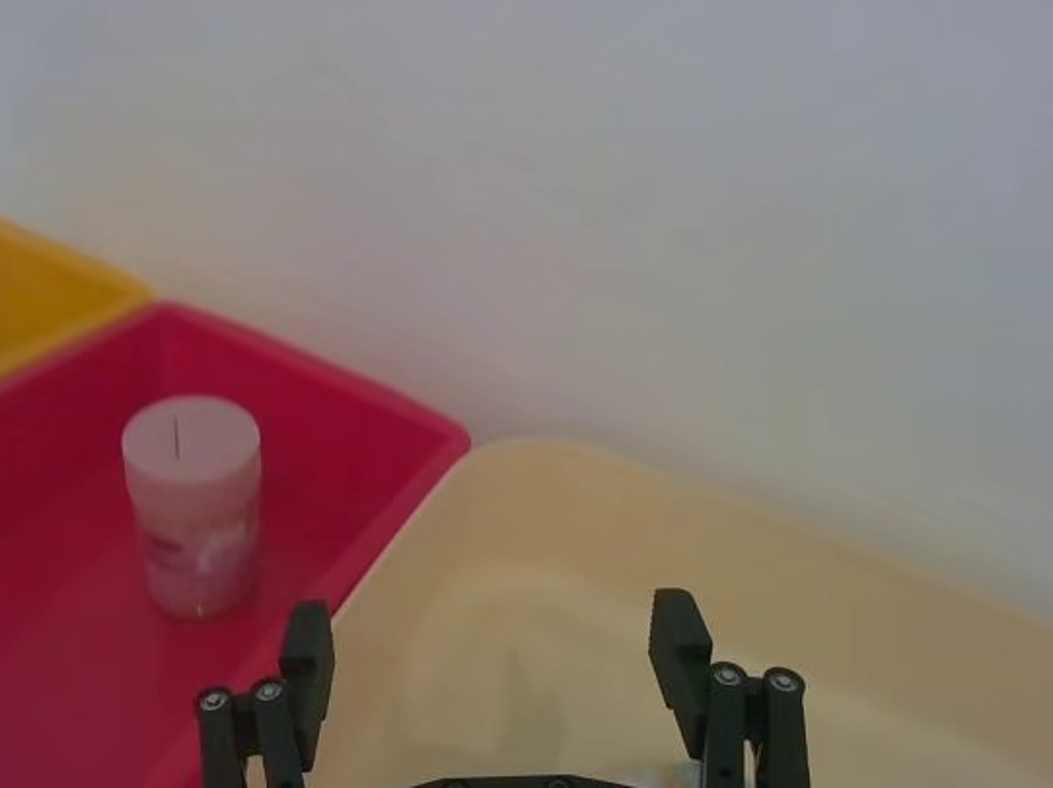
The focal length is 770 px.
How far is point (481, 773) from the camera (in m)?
0.291
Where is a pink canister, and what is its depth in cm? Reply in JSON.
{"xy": [193, 504], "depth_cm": 27.7}
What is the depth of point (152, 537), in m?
0.290
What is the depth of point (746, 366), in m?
0.360
